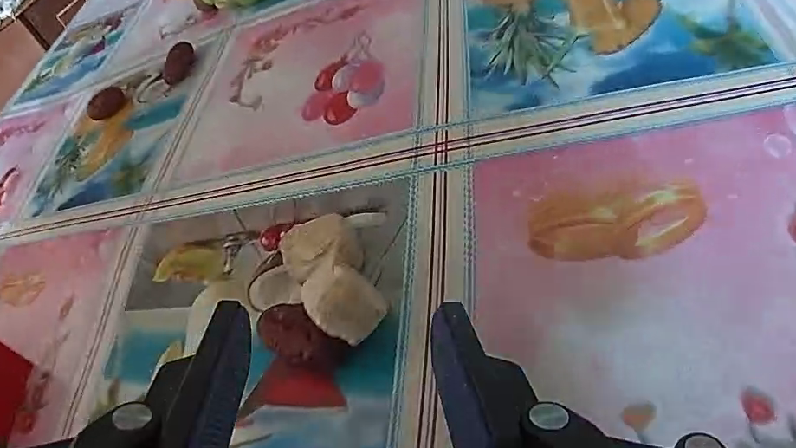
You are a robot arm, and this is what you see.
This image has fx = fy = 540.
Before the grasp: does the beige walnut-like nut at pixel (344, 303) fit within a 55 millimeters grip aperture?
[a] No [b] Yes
[b] Yes
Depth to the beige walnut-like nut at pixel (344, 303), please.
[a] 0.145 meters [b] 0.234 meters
[a] 0.145 meters
